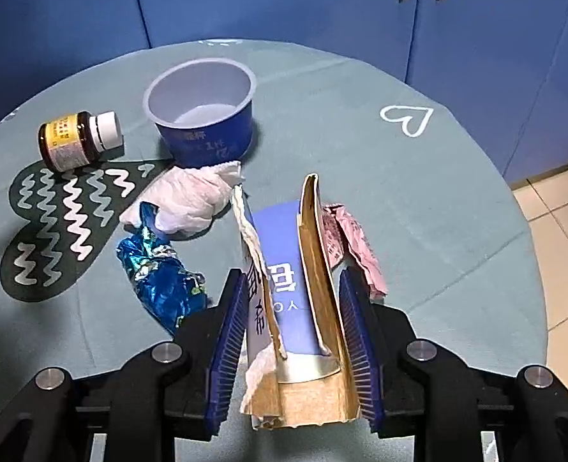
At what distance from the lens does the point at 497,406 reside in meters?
0.066

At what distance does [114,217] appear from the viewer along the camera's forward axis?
27.2 cm

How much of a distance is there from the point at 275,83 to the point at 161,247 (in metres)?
0.204

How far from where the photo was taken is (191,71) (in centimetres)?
29.2

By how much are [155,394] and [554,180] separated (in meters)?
1.294

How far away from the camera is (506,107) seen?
27.28 inches

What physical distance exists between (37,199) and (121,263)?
0.115 metres

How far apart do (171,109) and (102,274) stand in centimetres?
14.4

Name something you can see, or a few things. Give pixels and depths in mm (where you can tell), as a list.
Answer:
- flattened blue carton [290,294]: 127 mm
- blue foil wrapper [160,279]: 214 mm
- blue plastic cup [204,122]
- crumpled white tissue [191,202]: 248 mm
- table [453,231]: 250 mm
- pink wrapper [357,250]: 223 mm

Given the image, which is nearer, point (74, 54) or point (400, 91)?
point (400, 91)

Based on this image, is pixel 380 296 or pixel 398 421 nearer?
pixel 398 421

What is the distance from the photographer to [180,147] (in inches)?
10.65

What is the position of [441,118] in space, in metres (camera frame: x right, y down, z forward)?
(0.139, -0.096, 0.315)

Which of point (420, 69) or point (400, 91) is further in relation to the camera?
point (420, 69)

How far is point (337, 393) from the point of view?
10.5cm

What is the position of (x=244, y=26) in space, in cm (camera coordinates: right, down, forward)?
(-5.0, -25.1, 43.7)

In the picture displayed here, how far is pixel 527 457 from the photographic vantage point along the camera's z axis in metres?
0.053

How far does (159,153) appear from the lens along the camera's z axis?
307 millimetres
